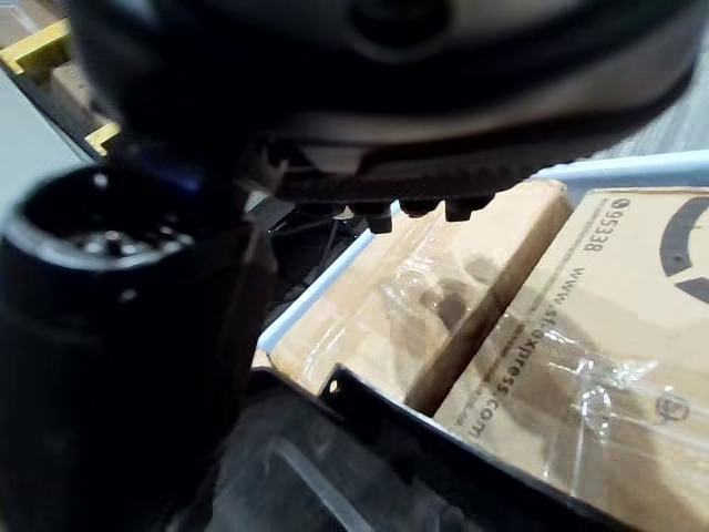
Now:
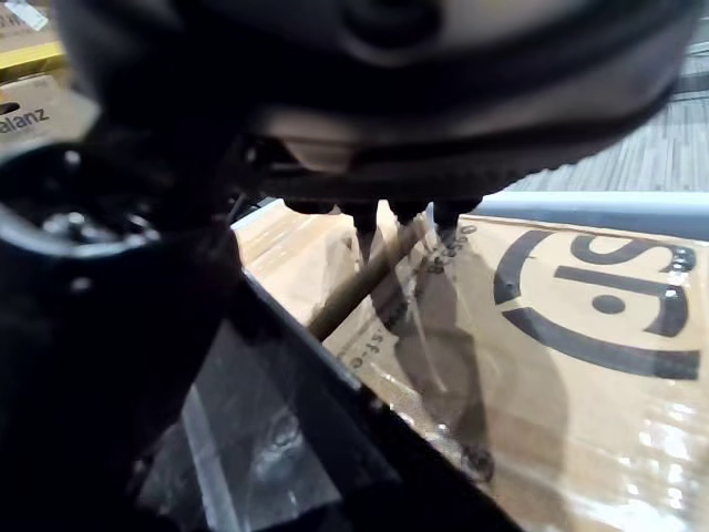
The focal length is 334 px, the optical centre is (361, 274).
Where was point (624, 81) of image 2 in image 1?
on the gripper
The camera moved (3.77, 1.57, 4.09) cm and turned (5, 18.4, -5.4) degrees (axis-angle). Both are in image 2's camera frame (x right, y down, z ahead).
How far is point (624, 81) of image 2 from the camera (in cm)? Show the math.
Same point in image 1: it moves with the camera, so can't triangulate
Depth ≈ 4.7 cm
